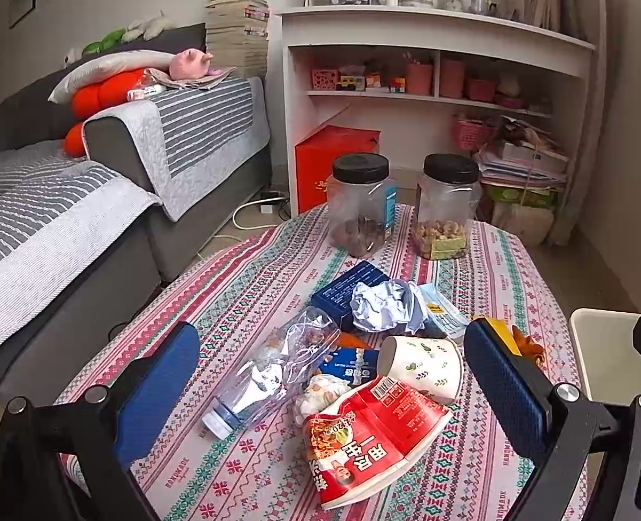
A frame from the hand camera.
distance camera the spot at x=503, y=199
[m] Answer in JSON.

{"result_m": 0.971}

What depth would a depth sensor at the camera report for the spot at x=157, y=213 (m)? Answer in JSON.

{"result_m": 0.775}

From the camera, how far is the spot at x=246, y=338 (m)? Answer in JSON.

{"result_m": 0.430}

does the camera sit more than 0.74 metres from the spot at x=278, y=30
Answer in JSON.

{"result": true}

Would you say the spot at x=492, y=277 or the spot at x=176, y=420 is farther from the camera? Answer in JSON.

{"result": "spot at x=492, y=277"}

